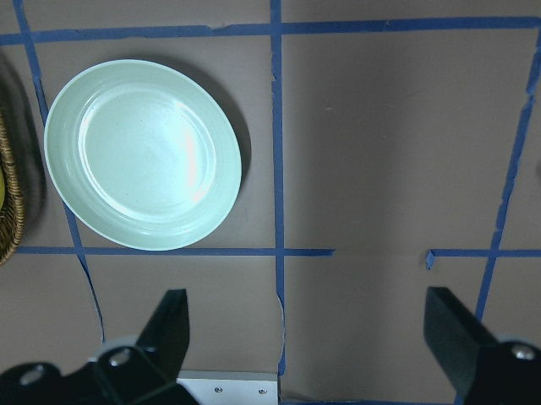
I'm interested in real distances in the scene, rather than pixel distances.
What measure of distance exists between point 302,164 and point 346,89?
85 millimetres

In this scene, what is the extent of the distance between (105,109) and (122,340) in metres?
0.306

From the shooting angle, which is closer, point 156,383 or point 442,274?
point 156,383

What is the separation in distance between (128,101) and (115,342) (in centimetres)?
32.1

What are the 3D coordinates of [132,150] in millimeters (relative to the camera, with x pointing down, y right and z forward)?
(-53, -149, 406)

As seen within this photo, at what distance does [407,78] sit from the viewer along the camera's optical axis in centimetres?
37.0

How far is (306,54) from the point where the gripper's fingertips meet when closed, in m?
0.272

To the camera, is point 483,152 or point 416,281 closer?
point 483,152

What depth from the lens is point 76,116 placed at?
15.28 inches

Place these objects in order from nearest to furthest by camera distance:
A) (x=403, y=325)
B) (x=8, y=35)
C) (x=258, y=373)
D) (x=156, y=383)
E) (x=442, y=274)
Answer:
(x=156, y=383) < (x=8, y=35) < (x=442, y=274) < (x=403, y=325) < (x=258, y=373)

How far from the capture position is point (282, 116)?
0.390m

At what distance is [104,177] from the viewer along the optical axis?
16.47 inches

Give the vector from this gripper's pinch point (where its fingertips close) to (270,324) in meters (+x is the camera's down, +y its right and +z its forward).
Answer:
(0.116, -0.019, 0.337)

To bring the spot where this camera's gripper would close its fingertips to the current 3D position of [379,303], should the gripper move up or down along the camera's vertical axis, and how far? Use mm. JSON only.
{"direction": "down", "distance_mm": 84}

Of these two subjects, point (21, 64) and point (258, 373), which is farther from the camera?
point (258, 373)

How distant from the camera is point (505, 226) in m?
0.425

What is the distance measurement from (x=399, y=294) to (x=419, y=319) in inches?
1.80

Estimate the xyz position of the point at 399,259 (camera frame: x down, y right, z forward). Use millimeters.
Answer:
(66, 139, 448)

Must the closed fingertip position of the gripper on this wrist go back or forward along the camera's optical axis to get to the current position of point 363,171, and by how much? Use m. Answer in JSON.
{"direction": "forward", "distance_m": 0.249}

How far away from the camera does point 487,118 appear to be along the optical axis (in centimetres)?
38.0

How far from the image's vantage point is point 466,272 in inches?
17.72

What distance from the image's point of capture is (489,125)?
1.256 feet

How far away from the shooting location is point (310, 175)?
0.413m

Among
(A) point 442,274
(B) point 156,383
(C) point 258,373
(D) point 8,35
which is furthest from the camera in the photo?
(C) point 258,373

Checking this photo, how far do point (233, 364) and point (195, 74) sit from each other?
373mm

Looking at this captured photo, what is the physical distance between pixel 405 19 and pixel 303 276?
0.941ft

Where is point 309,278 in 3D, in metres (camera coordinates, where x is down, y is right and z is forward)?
(0.090, 0.039, 0.465)
